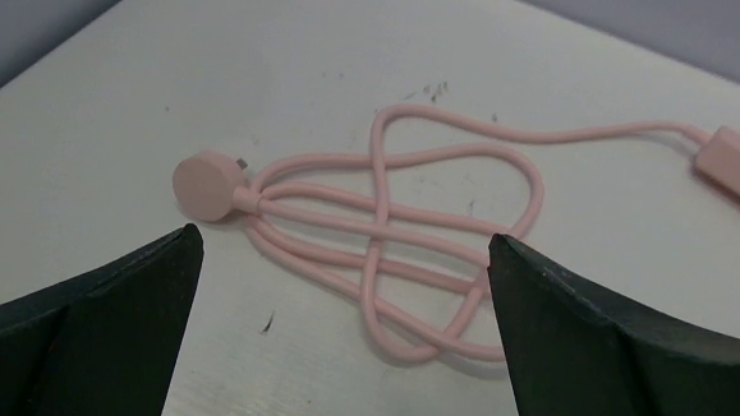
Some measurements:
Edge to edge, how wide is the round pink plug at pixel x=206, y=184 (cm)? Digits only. 3.8
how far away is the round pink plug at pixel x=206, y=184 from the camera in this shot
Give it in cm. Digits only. 26.9
